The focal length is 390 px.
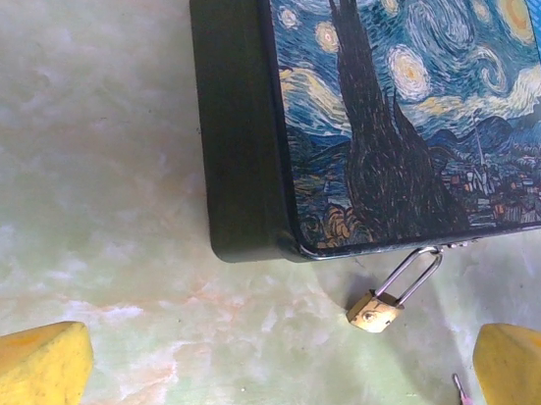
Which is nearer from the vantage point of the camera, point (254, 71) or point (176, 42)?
point (254, 71)

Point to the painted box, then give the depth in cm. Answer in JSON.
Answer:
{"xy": [405, 110], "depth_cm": 19.4}

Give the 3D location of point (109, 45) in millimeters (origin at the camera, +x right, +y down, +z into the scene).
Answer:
(-89, -87, 212)

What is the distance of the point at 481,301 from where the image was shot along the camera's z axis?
0.335m

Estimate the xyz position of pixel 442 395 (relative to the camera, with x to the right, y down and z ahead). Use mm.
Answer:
(131, 148, 291)

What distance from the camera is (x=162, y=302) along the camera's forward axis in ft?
0.665

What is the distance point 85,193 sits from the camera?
0.193 meters

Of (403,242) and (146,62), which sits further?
(146,62)

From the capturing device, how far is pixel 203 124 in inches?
8.84

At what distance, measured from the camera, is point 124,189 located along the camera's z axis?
20.3 cm

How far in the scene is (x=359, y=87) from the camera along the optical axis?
7.09 inches

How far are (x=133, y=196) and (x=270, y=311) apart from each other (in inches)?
4.08

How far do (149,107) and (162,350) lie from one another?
132mm

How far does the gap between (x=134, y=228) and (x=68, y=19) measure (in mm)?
117

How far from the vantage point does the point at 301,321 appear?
242 mm

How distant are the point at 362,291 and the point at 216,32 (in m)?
0.191

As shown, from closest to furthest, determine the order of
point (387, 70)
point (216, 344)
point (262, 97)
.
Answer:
point (262, 97) → point (387, 70) → point (216, 344)

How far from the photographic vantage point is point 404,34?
0.203 meters
